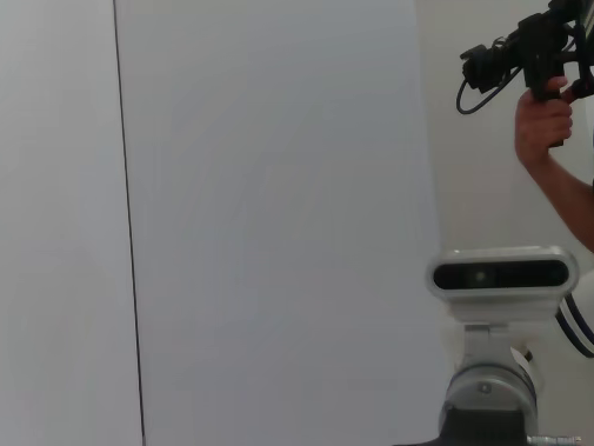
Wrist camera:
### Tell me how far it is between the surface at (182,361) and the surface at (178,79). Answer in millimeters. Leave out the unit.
352

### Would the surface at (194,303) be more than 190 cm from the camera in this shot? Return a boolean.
false

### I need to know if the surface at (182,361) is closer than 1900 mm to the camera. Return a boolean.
true

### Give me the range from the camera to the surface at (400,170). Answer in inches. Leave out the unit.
34.4

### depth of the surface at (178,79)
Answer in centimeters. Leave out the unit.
91.0

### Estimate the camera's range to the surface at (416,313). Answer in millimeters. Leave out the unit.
851

